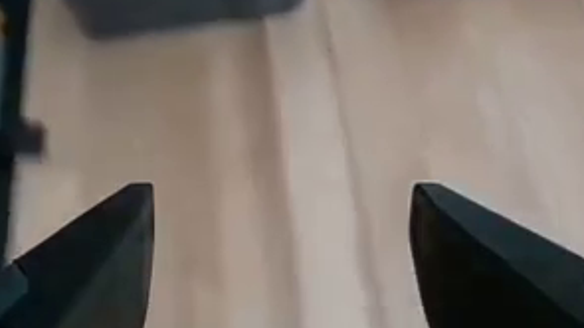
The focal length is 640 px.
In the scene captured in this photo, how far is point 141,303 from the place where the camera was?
0.095 meters

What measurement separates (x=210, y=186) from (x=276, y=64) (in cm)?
10.6

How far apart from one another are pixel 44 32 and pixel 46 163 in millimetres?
113

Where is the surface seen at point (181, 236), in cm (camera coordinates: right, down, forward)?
(-7.3, 4.6, 41.6)

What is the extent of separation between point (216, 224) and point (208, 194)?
0.070ft

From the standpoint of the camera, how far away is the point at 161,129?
0.446m

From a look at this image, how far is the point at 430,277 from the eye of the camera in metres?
0.101

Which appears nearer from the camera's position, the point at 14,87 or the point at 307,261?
the point at 307,261

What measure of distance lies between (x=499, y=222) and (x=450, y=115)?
0.374 metres

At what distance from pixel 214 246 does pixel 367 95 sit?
0.151m

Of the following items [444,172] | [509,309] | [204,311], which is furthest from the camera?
[444,172]

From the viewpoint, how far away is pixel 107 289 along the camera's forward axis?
7.6cm

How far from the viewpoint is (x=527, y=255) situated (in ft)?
0.270

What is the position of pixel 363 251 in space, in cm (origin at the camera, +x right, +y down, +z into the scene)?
(4.3, 5.4, 41.6)

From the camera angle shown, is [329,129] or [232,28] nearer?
[329,129]

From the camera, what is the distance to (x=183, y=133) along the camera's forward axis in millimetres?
445

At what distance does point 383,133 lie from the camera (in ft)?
1.474

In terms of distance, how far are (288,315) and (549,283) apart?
33.5cm

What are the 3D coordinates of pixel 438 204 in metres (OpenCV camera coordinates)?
(0.021, 0.006, 0.099)

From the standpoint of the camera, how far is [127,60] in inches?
18.40

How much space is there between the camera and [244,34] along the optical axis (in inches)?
18.88

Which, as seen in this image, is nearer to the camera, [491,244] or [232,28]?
[491,244]

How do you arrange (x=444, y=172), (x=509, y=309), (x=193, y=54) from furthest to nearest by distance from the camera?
(x=193, y=54) → (x=444, y=172) → (x=509, y=309)
